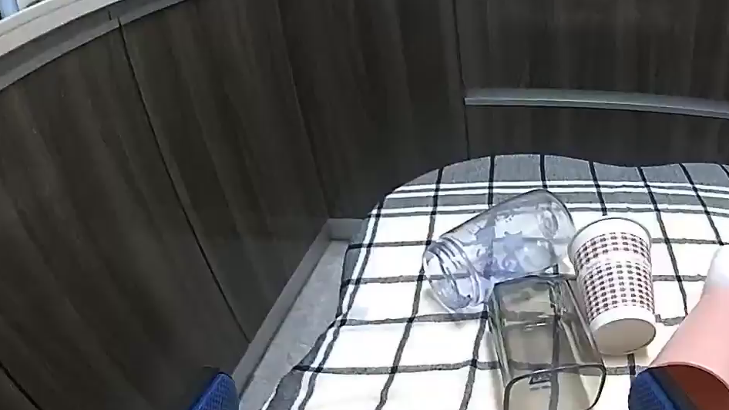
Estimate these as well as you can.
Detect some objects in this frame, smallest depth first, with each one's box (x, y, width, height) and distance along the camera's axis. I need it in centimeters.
- patterned paper cup: [569, 217, 87, 139], 34.3 cm
- clear glass jar: [423, 190, 152, 121], 40.7 cm

